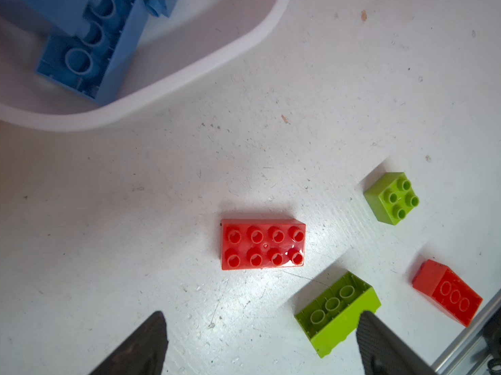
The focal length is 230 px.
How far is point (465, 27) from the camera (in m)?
0.221
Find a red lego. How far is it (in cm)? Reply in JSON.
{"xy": [440, 284], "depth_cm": 21.4}
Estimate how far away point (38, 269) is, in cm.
14.9
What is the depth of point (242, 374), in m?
0.193
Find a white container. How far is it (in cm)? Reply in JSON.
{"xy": [205, 17], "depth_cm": 16.0}
